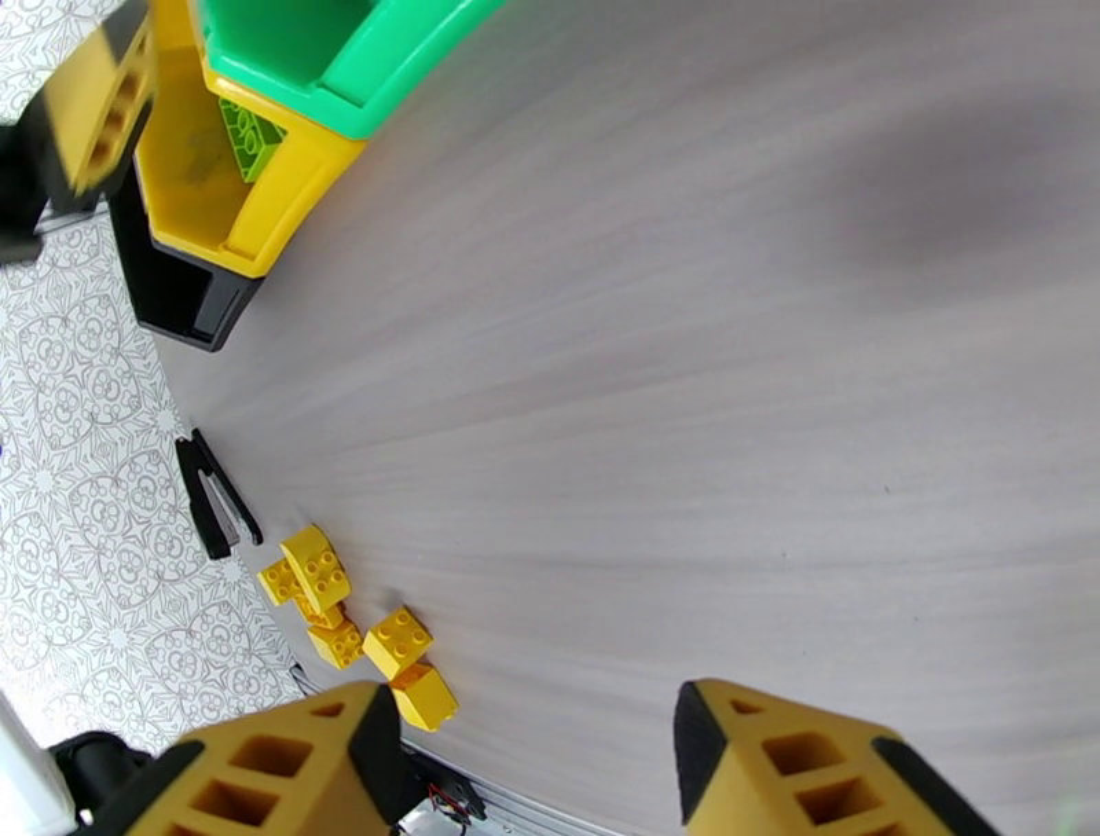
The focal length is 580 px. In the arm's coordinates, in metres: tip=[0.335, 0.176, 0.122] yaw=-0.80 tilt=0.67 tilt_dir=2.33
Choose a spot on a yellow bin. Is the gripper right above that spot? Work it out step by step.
Yellow bin: at (234, 224)
Spot straight below the gripper: (777, 455)
Error right in the image ≈ -0.236 m
Error up in the image ≈ 0.065 m
Image right, in the arm's axes = (cos(yaw), sin(yaw)) = (cos(-0.80), sin(-0.80)) = (0.697, -0.717)
Image up, in the arm's axes = (-sin(yaw), cos(yaw)) = (0.717, 0.697)
Move = error right × image right + error up × image up = -0.236 × (0.697, -0.717) + 0.065 × (0.717, 0.697) = (-0.118, 0.215) m
Target = tip + move = (0.335, 0.176) + (-0.118, 0.215) = (0.217, 0.391) m
Distance to move = √((-0.118)² + 0.215²) = 0.245 m
Lined up (within 0.02 m)? 0.245 ≥ 0.02, so no
